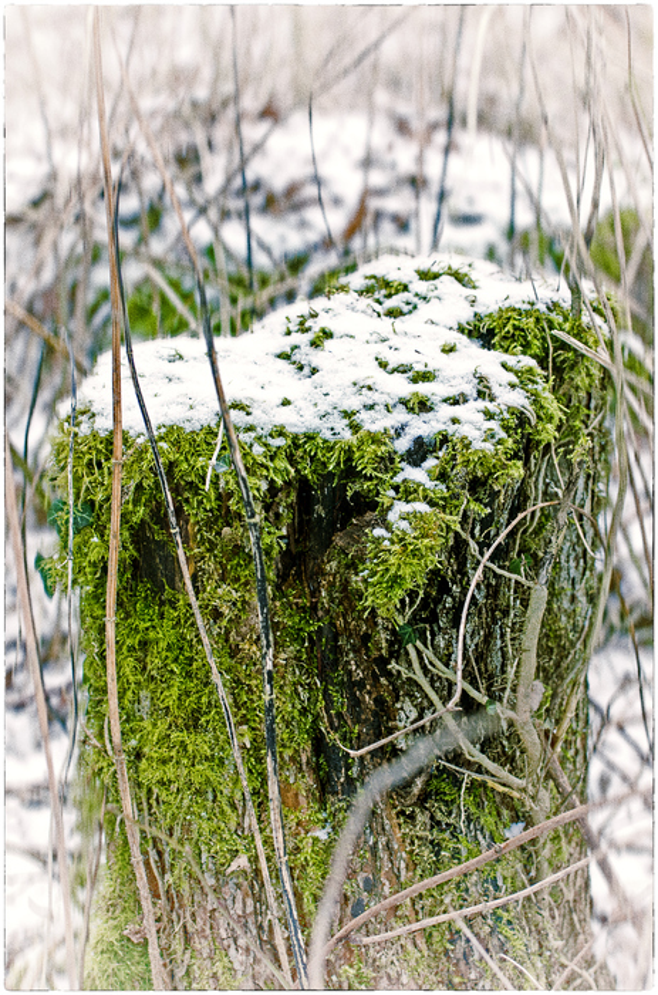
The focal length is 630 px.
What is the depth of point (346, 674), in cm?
28.6
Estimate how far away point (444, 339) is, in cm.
31.1
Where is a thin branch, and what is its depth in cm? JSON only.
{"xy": [115, 562], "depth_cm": 26.8}
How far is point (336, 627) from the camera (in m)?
0.286
